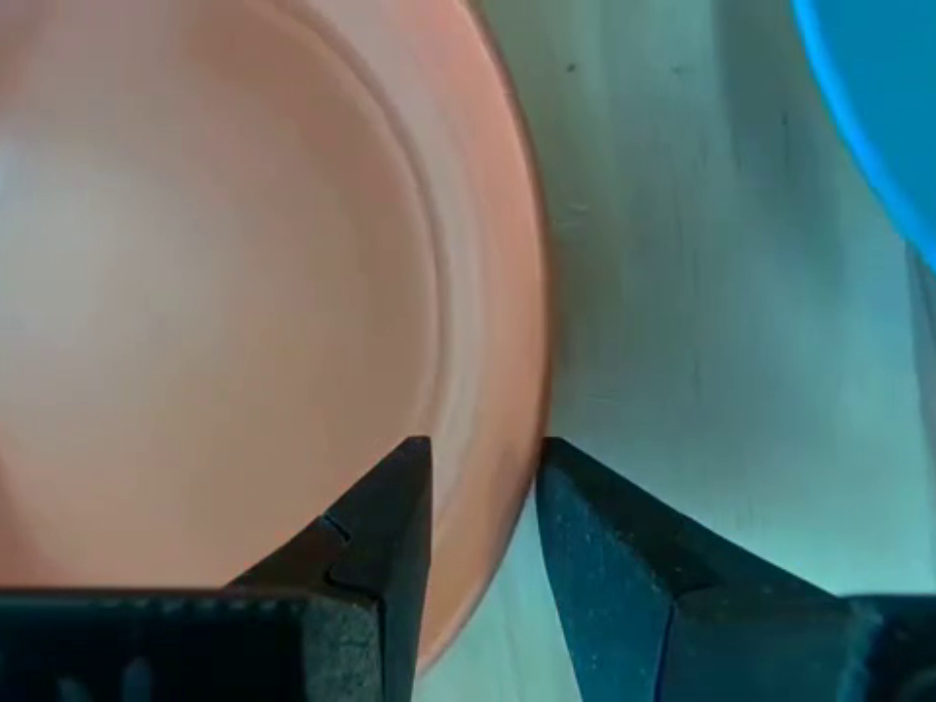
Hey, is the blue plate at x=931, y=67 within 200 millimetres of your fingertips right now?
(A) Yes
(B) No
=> (A)
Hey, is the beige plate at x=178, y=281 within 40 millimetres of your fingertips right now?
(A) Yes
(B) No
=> (B)
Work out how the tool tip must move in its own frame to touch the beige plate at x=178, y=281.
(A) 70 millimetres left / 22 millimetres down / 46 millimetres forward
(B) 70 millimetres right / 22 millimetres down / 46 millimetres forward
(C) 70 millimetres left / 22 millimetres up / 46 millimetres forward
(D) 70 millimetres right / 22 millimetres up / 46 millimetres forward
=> (C)
